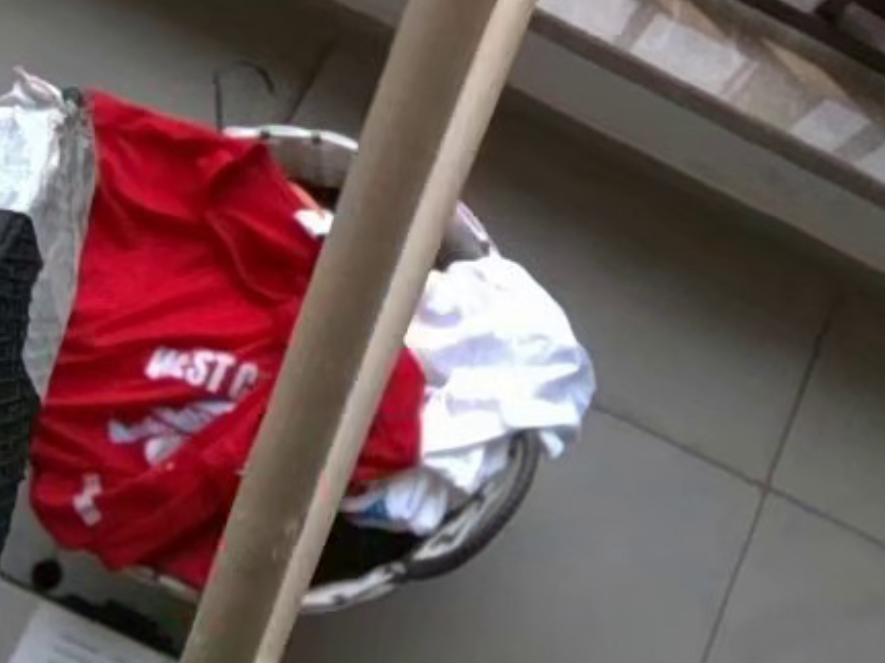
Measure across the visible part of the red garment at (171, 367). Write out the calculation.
True size ≈ 31.5 cm
Opposite edges: (137, 565), (212, 131)
Apparent size = sqrt((212 - 137)^2 + (565 - 131)^2) = 440 px
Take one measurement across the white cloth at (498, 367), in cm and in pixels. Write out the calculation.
True size ≈ 19.4 cm
Opposite edges: (440, 524), (532, 277)
Apparent size = sqrt((532 - 440)^2 + (524 - 277)^2) = 264 px
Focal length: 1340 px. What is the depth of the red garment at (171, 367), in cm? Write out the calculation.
Depth = focal length * true size / apparent size = 1340 * 31.5 / 440 = 95.9 cm
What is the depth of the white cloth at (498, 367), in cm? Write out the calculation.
Depth = focal length * true size / apparent size = 1340 * 19.4 / 264 = 98.5 cm
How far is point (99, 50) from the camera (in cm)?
139.2
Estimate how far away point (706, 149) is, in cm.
131.7
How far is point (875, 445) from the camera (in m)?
1.40
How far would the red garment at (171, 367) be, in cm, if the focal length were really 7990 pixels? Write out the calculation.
Depth = focal length * true size / apparent size = 7990 * 31.5 / 440 = 572.0 cm
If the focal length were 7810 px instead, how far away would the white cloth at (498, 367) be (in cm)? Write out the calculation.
Depth = focal length * true size / apparent size = 7810 * 19.4 / 264 = 573.9 cm
